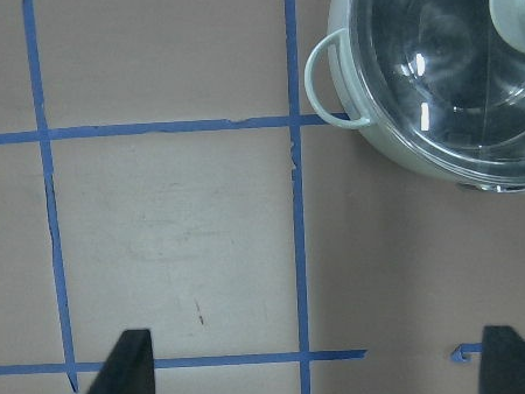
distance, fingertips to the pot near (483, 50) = 38.4 centimeters
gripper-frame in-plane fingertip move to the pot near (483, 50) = 15.6 centimeters to the right, 10.7 centimeters up
